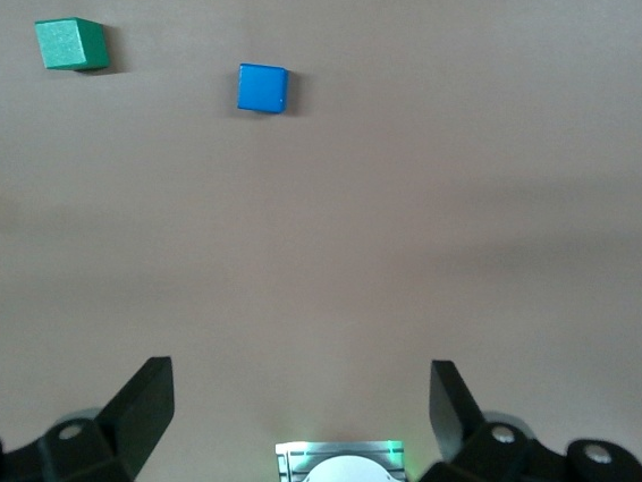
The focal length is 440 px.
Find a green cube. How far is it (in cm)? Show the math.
Position in the image: (72, 42)
Edge pixels: (69, 18), (75, 69)
Span in pixels = √((75 − 69)² + (69 − 18)²) = 51 px
Real span ≈ 5.3 cm
Distance from the camera = focal length × real span / span in pixels = 440 × 5.3 / 51 = 45.7 cm
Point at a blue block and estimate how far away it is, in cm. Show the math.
Position in the image: (262, 84)
Edge pixels: (238, 86), (286, 91)
Span in pixels = √((286 − 238)² + (91 − 86)²) = 48 px
Real span ≈ 5.3 cm
Distance from the camera = focal length × real span / span in pixels = 440 × 5.3 / 48 = 48.6 cm
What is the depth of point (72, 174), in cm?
56.6
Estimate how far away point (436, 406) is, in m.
0.142
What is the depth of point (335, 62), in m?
0.524
